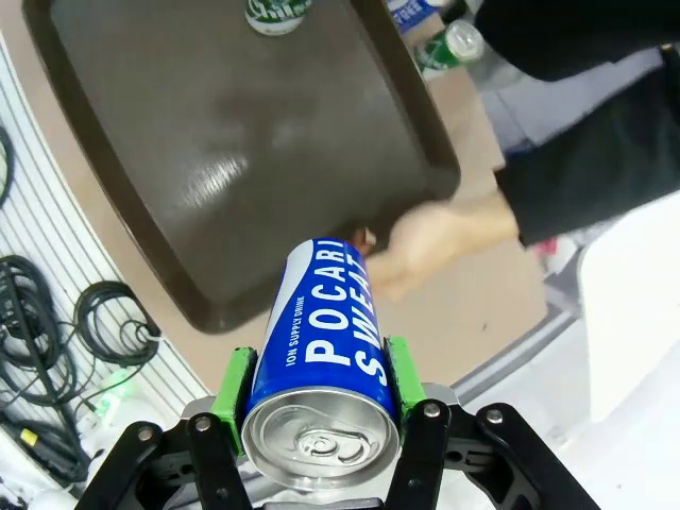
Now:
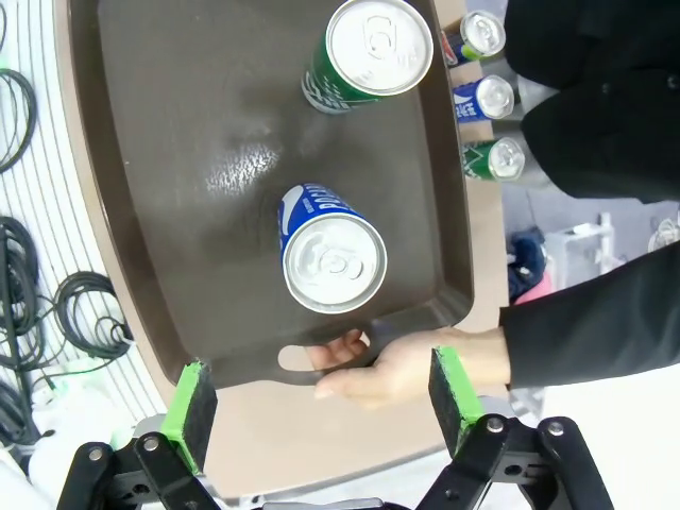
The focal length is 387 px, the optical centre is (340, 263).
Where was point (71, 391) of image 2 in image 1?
[112, 407]
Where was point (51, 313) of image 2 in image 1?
[74, 336]
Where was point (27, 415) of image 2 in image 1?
[76, 449]
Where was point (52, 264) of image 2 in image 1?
[63, 286]
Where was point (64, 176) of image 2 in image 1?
[53, 198]
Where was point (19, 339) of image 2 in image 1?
[50, 372]
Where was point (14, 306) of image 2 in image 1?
[37, 340]
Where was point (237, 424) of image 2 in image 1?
hidden
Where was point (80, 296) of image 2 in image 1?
[98, 310]
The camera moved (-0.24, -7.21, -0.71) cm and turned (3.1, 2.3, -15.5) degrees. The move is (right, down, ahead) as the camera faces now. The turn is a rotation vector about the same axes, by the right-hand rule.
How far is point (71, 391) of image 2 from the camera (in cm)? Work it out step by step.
Same point in image 1: (112, 407)
Lens distortion: too large to triangulate
Depth ≈ 61.4 cm
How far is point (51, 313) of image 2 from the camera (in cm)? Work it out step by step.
Same point in image 1: (74, 336)
Lens distortion: too large to triangulate
Depth ≈ 61.2 cm
